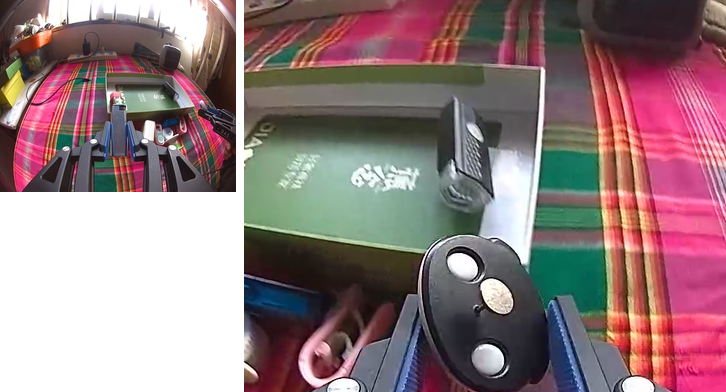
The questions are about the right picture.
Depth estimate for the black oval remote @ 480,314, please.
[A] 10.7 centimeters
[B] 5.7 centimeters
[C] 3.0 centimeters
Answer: [A]
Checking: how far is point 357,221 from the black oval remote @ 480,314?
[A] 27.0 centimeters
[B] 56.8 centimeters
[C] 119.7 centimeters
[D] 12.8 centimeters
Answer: [D]
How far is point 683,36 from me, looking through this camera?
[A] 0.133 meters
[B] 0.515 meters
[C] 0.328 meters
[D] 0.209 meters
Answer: [C]
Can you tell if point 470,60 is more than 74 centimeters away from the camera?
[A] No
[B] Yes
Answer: [A]
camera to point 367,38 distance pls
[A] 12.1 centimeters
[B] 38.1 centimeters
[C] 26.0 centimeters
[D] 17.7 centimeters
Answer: [B]
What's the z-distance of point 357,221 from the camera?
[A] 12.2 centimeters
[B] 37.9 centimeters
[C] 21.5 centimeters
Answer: [C]
